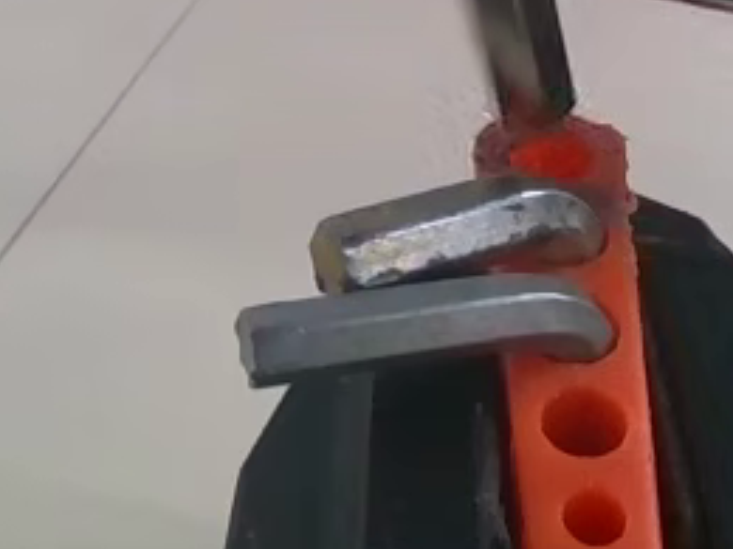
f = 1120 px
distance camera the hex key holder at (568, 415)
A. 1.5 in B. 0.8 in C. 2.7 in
C
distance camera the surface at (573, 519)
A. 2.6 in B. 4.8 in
A
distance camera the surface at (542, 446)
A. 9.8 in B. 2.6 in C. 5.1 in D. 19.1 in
B
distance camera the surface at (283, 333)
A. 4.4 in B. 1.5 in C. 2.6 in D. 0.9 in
C
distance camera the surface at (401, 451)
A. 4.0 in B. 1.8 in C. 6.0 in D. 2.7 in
D
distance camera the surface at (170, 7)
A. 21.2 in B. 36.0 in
A
